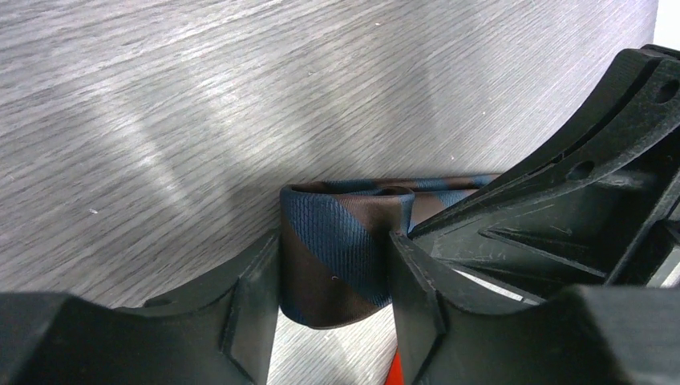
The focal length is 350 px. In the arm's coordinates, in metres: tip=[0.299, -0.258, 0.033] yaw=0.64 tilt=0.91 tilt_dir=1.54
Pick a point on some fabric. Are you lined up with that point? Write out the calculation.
Fabric: at (341, 216)
Going straight down, the gripper lands at: (332, 235)
Offset right in the picture ≈ -0.009 m, after correcting for the viewing angle (in raw pixels, the point is right of the landing spot)
Offset up in the picture ≈ 0.014 m
Picture right, in the arm's axes = (cos(yaw), sin(yaw)) = (cos(0.64), sin(0.64)) = (0.802, 0.597)
Picture up, in the arm's axes = (-sin(yaw), cos(yaw)) = (-0.597, 0.802)
Move = offset right * picture right + offset up * picture up = -0.009 * (0.802, 0.597) + 0.014 * (-0.597, 0.802) = (-0.016, 0.006) m
Goal = tip + move = (0.299, -0.258) + (-0.016, 0.006) = (0.283, -0.252) m
Length of the move = sqrt((-0.016)^2 + 0.006^2) = 0.017 m
Lined up (within 0.02 m)? 0.017 < 0.02, so yes
